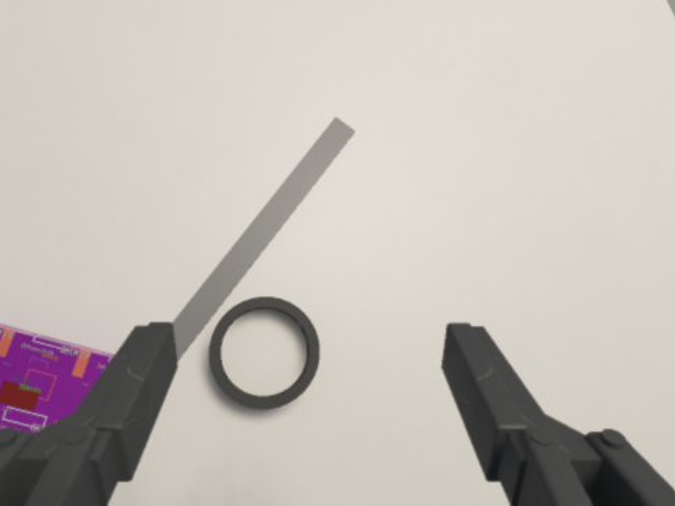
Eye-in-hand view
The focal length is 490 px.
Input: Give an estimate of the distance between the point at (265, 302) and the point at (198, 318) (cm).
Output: roughly 6.2 centimetres
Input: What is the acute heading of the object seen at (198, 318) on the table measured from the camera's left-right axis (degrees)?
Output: roughly 55 degrees
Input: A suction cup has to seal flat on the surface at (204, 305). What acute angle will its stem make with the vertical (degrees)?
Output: roughly 0 degrees
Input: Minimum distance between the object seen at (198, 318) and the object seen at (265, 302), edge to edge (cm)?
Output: roughly 0.9 centimetres
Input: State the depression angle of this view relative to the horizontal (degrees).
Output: roughly 75 degrees
